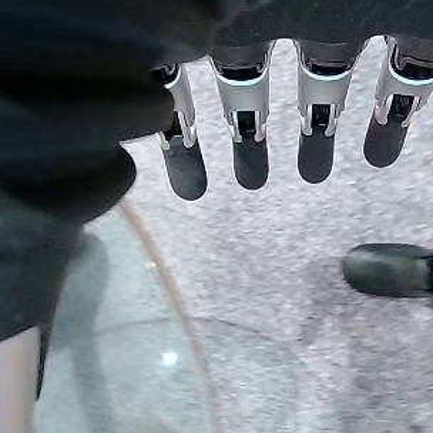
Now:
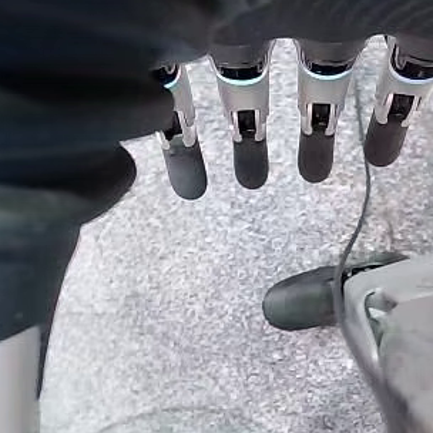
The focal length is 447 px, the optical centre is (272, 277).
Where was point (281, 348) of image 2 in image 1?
[346, 304]
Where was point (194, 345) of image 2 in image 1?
[267, 272]
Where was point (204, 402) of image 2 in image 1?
[259, 327]
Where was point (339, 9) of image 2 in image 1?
on the gripper
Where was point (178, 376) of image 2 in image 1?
[243, 296]
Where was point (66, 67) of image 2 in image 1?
on the gripper
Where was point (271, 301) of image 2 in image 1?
[354, 256]
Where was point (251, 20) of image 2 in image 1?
on the gripper
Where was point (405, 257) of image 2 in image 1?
out of view
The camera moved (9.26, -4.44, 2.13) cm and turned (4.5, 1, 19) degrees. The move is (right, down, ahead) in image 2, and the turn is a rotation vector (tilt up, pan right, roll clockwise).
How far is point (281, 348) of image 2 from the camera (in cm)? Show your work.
In image 1: (346, 304)
Lens distortion: small
With the camera's turn undone = (346, 304) rotated by (-4.5, -1, -19) degrees = (349, 314)
Parallax in x = 349 - 281 = 68 px
Pixels from centre = 349 - 272 = 77 px
Depth = (focal length * move right - pixels from centre * move ahead) / parallax = (447 * 9.26 - 77 * 2.13) / 68 = (4139.22 - 164.01) / 68 = 3975.21 / 68 = 58.5 cm
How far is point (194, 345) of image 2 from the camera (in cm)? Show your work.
In image 1: (267, 272)
Lens distortion: small
With the camera's turn undone = (267, 272) rotated by (-4.5, -1, -19) degrees = (264, 310)
Parallax in x = 264 - 194 = 70 px
Pixels from centre = 264 - 272 = -8 px
Depth = (focal length * move right - pixels from centre * move ahead) / parallax = (447 * 9.26 - (-8) * 2.13) / 70 = (4139.22 - (-17.04)) / 70 = 4156.26 / 70 = 59.4 cm
